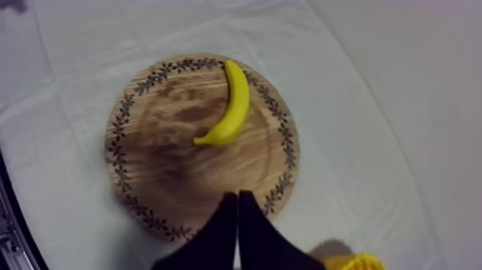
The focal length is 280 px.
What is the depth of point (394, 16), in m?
0.486
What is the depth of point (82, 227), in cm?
34.0
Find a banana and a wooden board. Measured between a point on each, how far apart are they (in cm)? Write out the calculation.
Banana: pixel (223, 132), depth ≈ 40.8 cm
Wooden board: pixel (171, 175), depth ≈ 39.8 cm
Offset across the image ≈ 9.9 cm
Depth offset = 40.8 - 39.8 = 1.0 cm
Total distance = √(offset across the image² + depth offset²) = √(9.9² + 1.0²) = 10.0 cm
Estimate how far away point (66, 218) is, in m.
0.334
